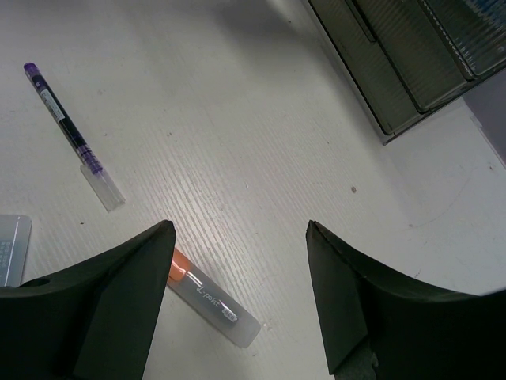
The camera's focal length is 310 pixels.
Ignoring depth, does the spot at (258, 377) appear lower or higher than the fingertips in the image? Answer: lower
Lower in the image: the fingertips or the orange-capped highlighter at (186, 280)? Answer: the orange-capped highlighter at (186, 280)
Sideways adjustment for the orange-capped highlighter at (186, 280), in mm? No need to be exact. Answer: left 44
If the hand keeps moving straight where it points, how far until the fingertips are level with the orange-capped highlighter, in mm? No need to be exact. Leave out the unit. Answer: 15
